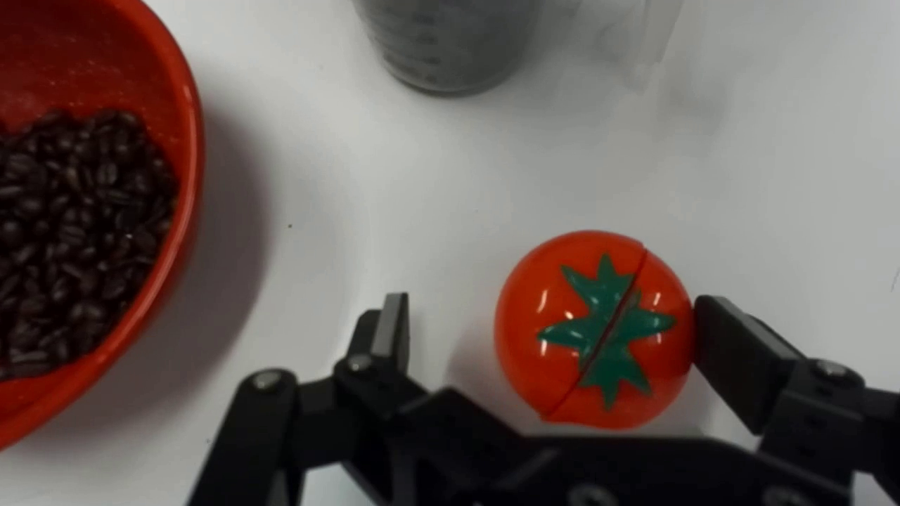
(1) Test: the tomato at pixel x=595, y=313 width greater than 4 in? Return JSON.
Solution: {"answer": false}
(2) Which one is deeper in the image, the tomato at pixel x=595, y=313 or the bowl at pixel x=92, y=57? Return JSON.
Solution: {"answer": "bowl"}
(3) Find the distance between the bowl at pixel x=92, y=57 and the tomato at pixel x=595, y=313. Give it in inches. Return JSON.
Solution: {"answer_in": 8.0}
